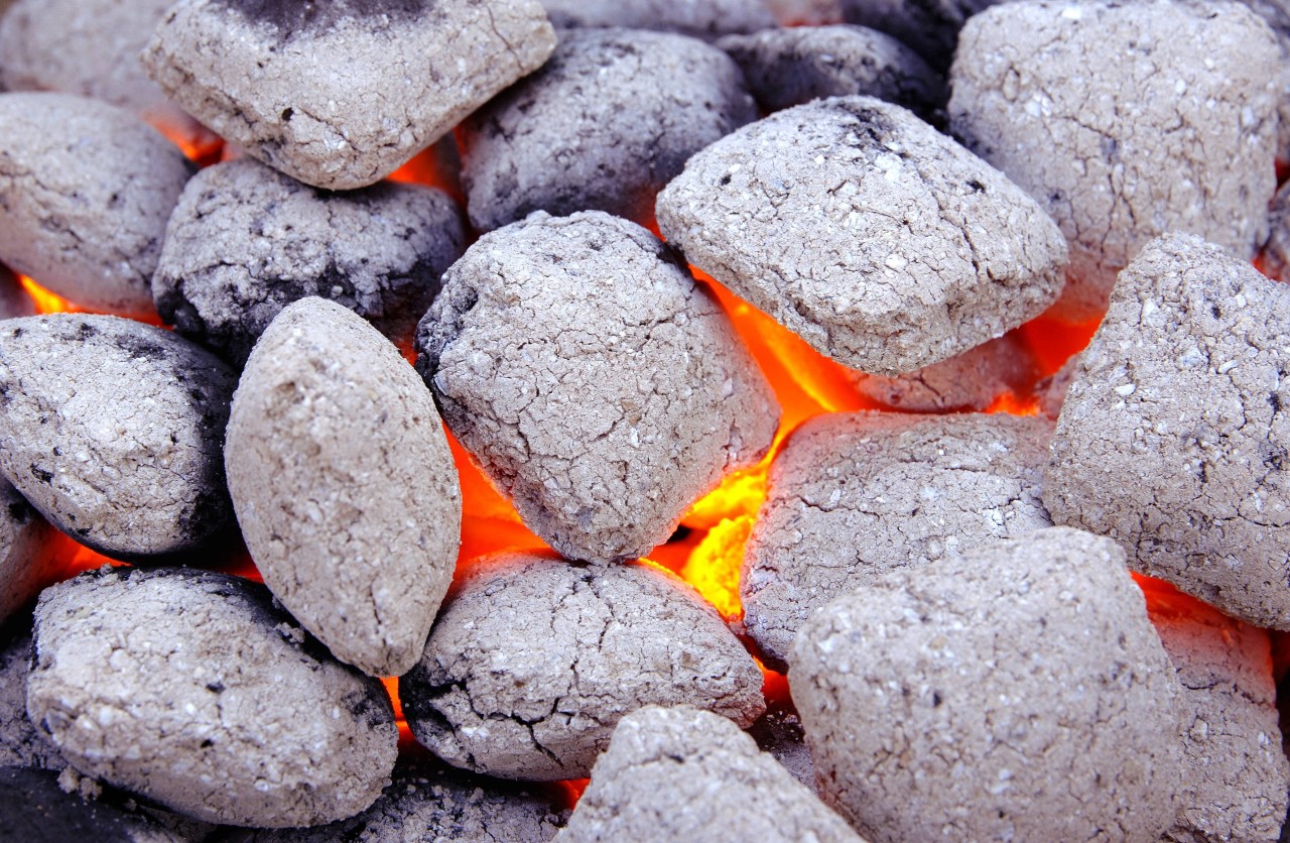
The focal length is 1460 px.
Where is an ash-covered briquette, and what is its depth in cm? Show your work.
Pixel: (852, 233)
Opposite edges: (673, 183), (1060, 286)
Size in the image = sqrt((1060 - 673)^2 + (286 - 183)^2) = 400 px
True size ≈ 5.5 cm
Depth = focal length * true size / size in the image = 1460 * 5.5 / 400 = 20.1 cm
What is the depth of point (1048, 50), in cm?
21.8
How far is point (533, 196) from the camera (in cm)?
22.3
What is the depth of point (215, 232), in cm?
21.2
